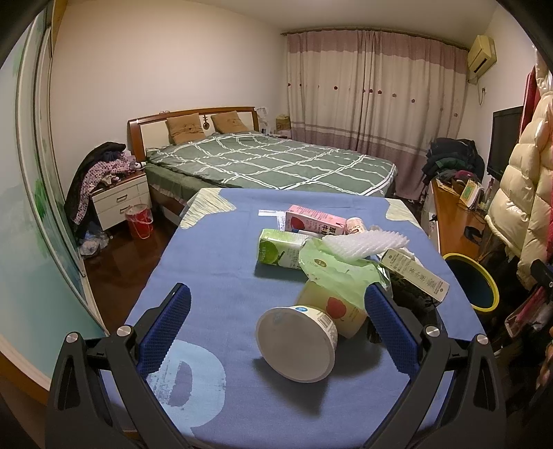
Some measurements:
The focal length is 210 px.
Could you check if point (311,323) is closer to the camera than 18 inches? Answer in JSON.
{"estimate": true}
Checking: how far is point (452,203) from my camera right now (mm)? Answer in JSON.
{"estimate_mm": 1207}
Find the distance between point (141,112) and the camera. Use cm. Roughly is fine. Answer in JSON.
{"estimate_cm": 174}
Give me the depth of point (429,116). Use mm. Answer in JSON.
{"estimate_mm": 2060}
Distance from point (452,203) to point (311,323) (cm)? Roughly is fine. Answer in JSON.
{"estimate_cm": 171}
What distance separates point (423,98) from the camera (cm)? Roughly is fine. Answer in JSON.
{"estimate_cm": 197}
